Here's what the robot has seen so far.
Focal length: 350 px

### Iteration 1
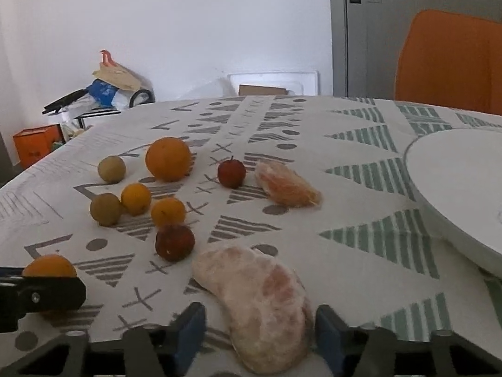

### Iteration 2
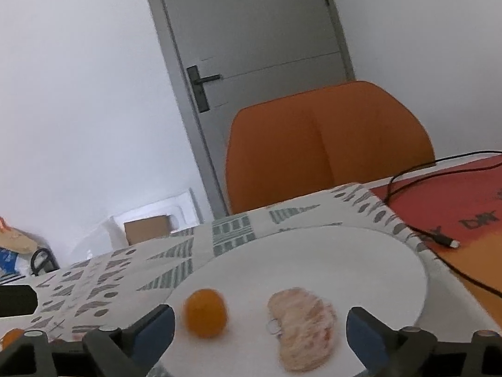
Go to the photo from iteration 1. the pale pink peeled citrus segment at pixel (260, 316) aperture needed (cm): 3.8
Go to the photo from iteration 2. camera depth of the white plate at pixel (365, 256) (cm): 28.1
